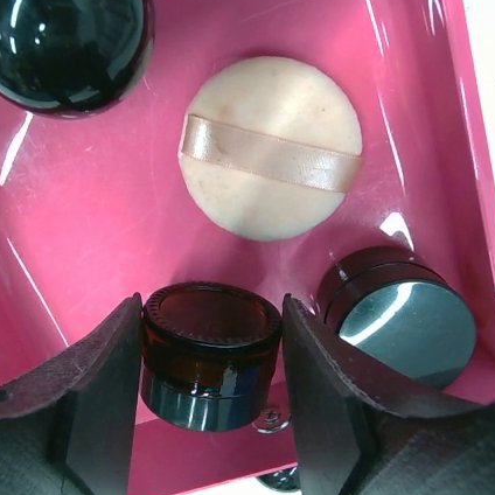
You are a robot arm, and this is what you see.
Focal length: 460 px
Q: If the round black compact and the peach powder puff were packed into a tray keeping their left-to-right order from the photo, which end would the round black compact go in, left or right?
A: left
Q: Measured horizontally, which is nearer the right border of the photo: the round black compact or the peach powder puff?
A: the peach powder puff
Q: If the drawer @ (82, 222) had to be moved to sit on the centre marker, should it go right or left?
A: right
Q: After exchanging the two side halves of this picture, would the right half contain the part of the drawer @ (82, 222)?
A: yes
